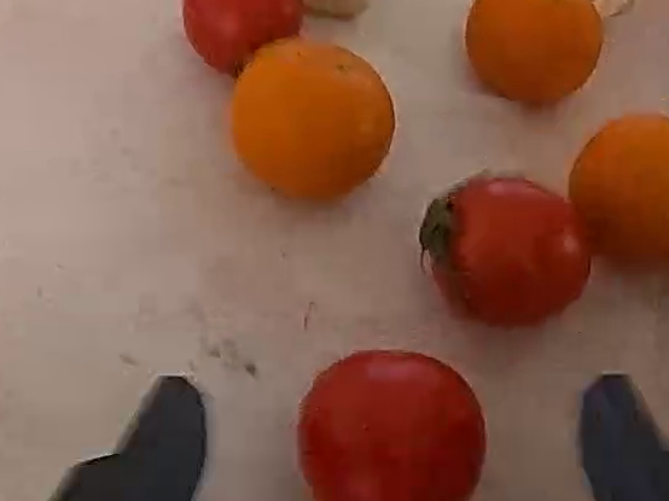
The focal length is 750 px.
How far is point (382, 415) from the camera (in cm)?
11.3
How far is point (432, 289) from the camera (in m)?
0.158
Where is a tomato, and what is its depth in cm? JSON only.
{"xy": [390, 444], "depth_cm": 11.2}
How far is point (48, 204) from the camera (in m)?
0.149
